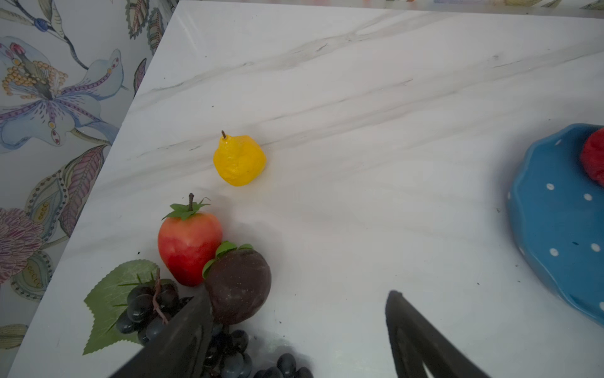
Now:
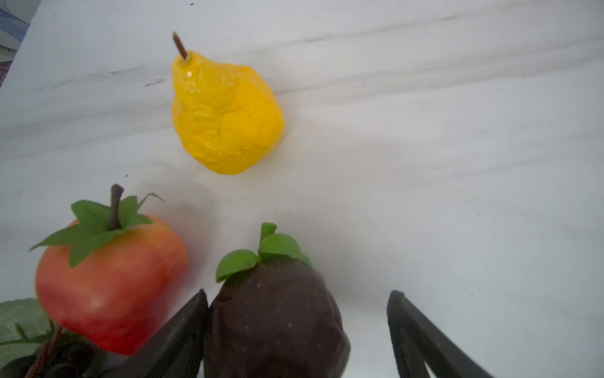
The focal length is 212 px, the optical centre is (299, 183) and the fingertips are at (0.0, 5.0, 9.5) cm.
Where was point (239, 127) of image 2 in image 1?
[246, 162]
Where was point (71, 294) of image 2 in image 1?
[177, 238]
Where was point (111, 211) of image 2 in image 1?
[189, 204]
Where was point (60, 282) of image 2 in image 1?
[171, 233]
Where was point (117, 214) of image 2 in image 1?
[191, 205]
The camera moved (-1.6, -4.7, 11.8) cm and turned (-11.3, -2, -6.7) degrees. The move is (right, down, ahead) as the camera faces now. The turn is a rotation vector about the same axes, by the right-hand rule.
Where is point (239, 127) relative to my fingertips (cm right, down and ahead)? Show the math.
In image 1: (246, 162)
Lens distortion: small
Without the rotation = (246, 162) rotated by (11.3, 2, 6.7) degrees = (257, 113)
Parallax in x = 257 - 239 = 18 px
Pixels from centre = 257 - 299 = -42 px
Depth = (focal length × move right - pixels from centre × move ahead) / parallax = (212 × (-1.6) - (-42) × 11.8) / 18 = (-339.2 - (-495.6)) / 18 = 156.4 / 18 = 8.7 cm
Right of the camera = (x - centre x) × depth / focal length = (239 - 299) × 8.7 / 212 = -2.5 cm
Down from the camera = (y - centre y) × depth / focal length = (127 - 183) × 8.7 / 212 = -2.3 cm
From the fingertips = (right, down, depth) - fingertips = (-2.5, -2.3, 8.7) - (0.0, 5.0, 9.5) = (-2.5, -7.3, -0.8) cm
Between the fingers? no
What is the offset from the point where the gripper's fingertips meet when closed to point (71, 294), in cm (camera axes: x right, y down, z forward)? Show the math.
In image 1: (177, 238)
Lens distortion: small
Without the rotation = (177, 238) rotated by (11.3, 2, 6.7) degrees = (187, 181)
Parallax in x = 187 - 71 = 116 px
Pixels from centre = 187 - 299 = -112 px
Depth = (focal length × move right - pixels from centre × move ahead) / parallax = (212 × (-1.6) - (-112) × 11.8) / 116 = (-339.2 - (-1321.6)) / 116 = 982.4 / 116 = 8.5 cm
Right of the camera ≈ -9.1 cm
Down from the camera ≈ 4.1 cm
From the fingertips = (right, down, depth) - fingertips = (-9.1, 4.1, 8.5) - (0.0, 5.0, 9.5) = (-9.1, -0.9, -1.0) cm
Between the fingers? no
